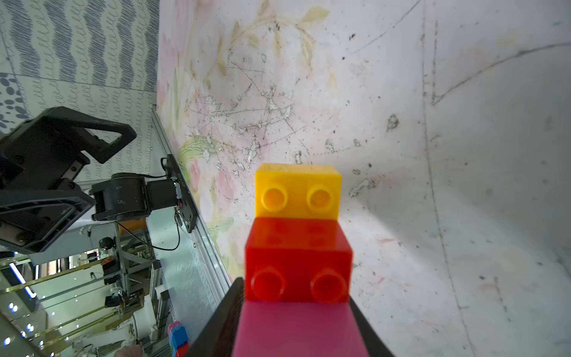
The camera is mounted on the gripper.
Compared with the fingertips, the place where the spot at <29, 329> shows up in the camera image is lower.
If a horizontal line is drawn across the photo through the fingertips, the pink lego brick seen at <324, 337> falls below it.
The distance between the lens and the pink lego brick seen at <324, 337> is 5.3 cm.
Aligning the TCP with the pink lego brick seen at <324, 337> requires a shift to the right.
